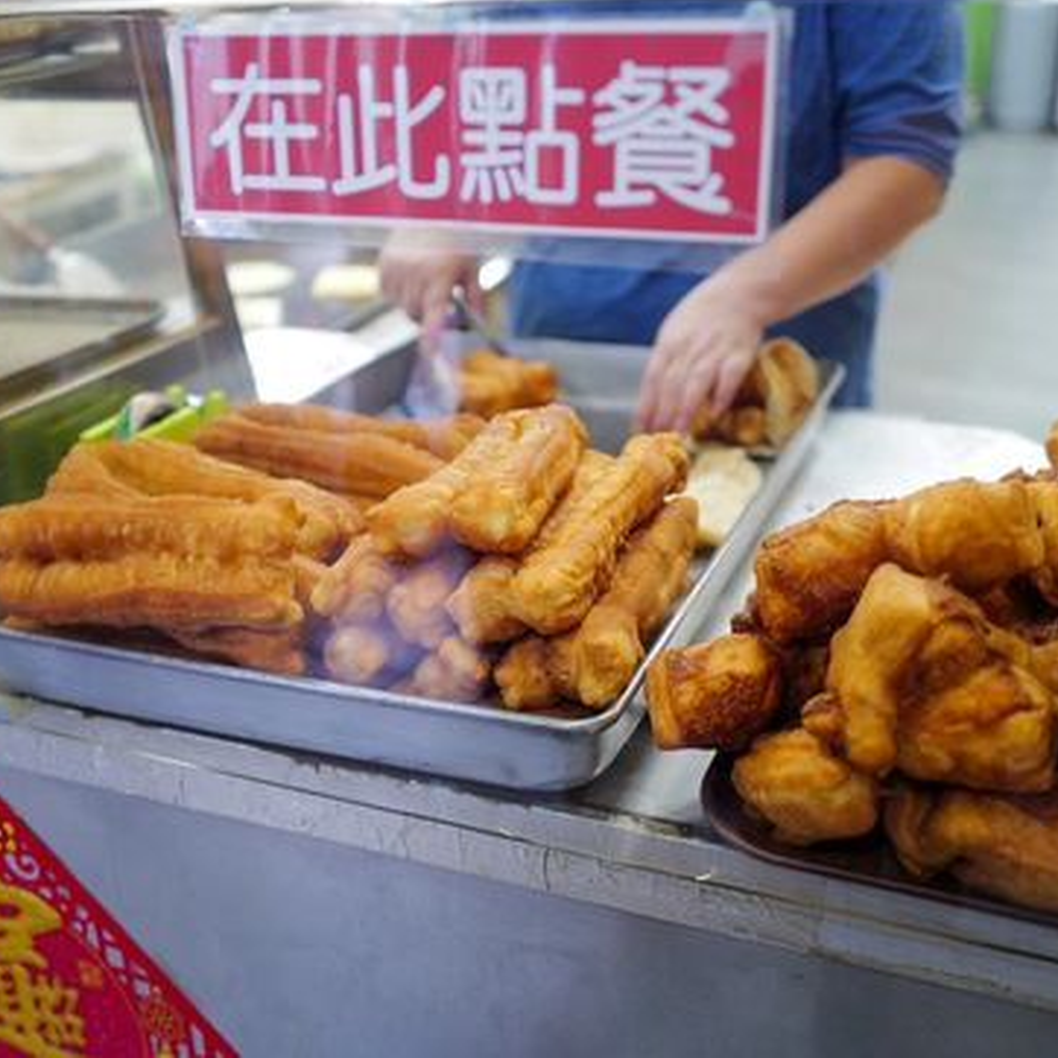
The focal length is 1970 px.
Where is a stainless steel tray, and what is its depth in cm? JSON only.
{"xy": [387, 711], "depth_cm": 101.9}
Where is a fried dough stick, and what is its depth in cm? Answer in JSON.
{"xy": [206, 483], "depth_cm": 115.2}
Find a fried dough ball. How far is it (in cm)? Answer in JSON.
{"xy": [939, 691], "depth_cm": 89.3}
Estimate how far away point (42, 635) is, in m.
1.100
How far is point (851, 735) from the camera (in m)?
0.897
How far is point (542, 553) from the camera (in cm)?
102.8
